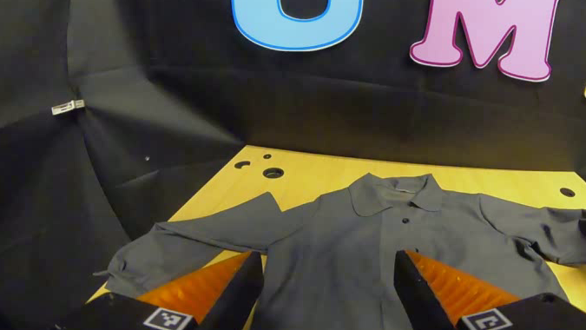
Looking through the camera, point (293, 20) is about 0.513 meters away.
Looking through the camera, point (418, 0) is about 0.416 meters away.
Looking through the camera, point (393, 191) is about 0.614 meters away.
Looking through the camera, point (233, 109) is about 0.753 meters away.
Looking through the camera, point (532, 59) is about 0.398 meters away.
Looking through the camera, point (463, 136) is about 0.603 meters away.
